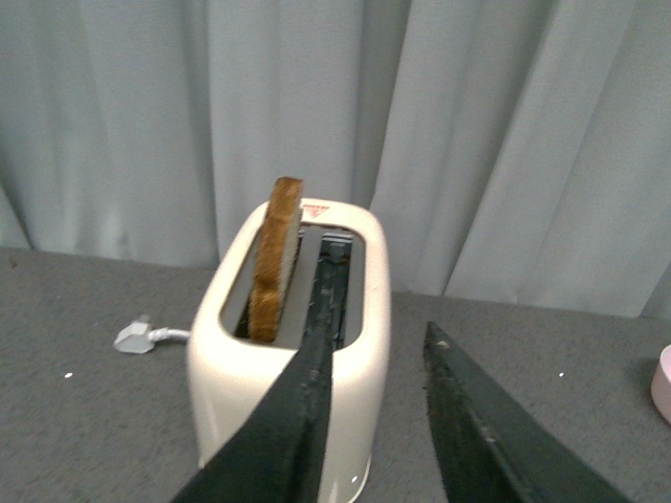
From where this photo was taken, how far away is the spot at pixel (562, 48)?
37.8 cm
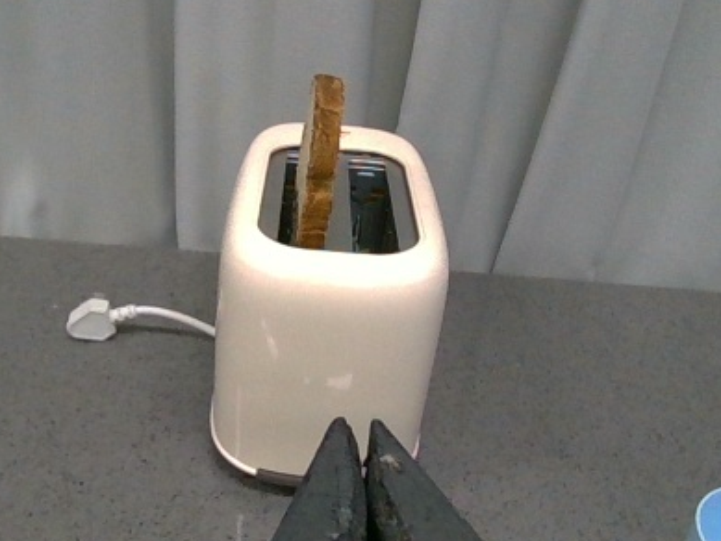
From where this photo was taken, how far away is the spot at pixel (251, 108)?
65.4 cm
